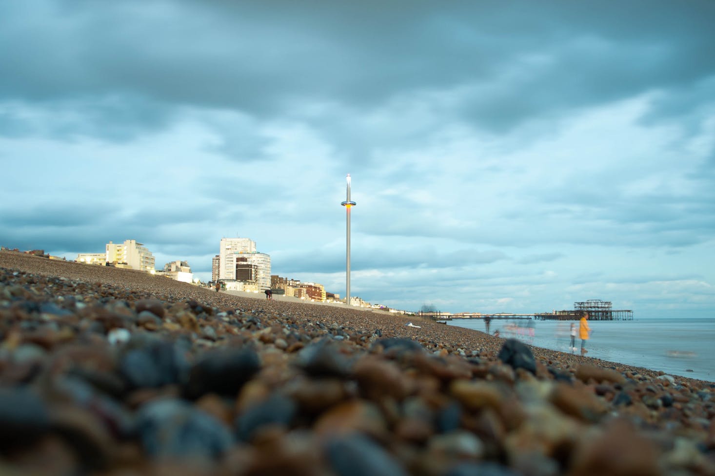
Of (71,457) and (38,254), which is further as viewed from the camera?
(38,254)

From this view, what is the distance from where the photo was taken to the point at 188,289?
24.3m

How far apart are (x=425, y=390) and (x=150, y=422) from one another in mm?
1256

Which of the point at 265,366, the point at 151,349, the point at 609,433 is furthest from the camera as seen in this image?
the point at 265,366

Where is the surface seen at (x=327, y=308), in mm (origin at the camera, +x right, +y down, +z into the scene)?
(-1735, 4062, 28938)

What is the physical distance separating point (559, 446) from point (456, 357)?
107 inches

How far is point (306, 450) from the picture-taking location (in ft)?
5.06

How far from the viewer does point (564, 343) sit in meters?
26.5

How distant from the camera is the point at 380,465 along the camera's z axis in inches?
60.3

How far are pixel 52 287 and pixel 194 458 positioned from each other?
7221 millimetres

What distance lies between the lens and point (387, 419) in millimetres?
2160

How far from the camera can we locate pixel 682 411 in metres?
4.19

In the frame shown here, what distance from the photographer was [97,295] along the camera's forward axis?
284 inches

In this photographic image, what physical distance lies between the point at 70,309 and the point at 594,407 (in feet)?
13.4

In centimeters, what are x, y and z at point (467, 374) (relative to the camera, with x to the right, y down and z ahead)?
(65, 81, 295)

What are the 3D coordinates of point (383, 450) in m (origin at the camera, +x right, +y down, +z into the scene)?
(0.09, 0.77, 1.81)

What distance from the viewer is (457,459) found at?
1.87m

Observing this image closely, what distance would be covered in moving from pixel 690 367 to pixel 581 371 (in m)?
15.0

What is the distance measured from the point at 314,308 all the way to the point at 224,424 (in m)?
23.4

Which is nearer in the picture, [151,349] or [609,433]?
[609,433]

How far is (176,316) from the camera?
475cm

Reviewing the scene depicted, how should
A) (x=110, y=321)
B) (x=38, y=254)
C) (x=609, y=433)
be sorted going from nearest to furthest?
1. (x=609, y=433)
2. (x=110, y=321)
3. (x=38, y=254)

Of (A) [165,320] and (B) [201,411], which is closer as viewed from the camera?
(B) [201,411]
